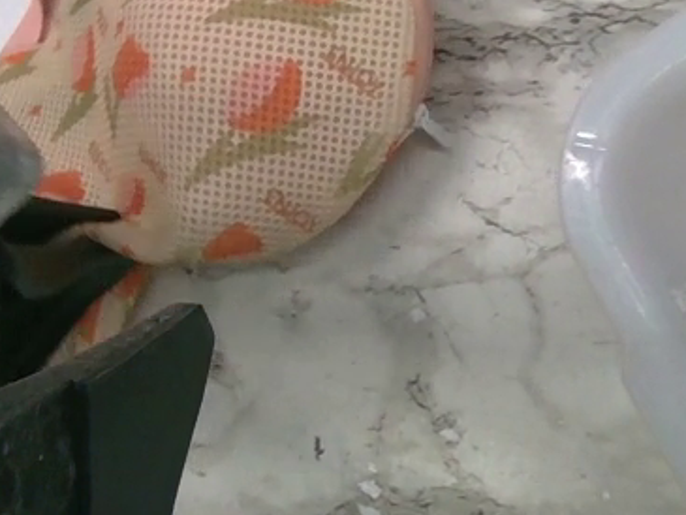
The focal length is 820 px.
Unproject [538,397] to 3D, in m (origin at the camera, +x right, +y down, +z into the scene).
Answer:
(0.069, 0.049, 0.283)

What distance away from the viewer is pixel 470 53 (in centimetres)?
30.3

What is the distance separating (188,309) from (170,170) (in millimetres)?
151

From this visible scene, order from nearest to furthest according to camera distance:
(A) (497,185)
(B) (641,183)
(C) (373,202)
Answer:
(B) (641,183)
(A) (497,185)
(C) (373,202)

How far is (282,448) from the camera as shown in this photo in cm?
32.8

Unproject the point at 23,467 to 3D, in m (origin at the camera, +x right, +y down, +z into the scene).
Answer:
(-0.034, 0.023, 0.098)

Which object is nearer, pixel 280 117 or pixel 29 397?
pixel 29 397

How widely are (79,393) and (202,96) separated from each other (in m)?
0.185

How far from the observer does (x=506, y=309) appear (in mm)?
290

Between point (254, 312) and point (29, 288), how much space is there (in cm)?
10.2

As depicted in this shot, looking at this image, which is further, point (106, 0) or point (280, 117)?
point (106, 0)

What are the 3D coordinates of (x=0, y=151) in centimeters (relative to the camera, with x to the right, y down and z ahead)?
(-6.4, -2.0, 16.6)

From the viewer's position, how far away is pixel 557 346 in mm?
281

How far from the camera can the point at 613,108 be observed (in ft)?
0.570

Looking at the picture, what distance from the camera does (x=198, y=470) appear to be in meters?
0.345

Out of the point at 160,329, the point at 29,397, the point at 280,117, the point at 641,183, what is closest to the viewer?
the point at 29,397

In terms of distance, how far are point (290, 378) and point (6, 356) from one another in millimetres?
101

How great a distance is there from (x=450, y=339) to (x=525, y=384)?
0.032 m

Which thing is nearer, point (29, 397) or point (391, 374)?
point (29, 397)

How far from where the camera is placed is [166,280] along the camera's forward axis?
358 mm

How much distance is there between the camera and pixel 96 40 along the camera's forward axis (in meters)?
0.311

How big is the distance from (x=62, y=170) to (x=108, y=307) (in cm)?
5.6

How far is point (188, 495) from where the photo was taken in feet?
1.135
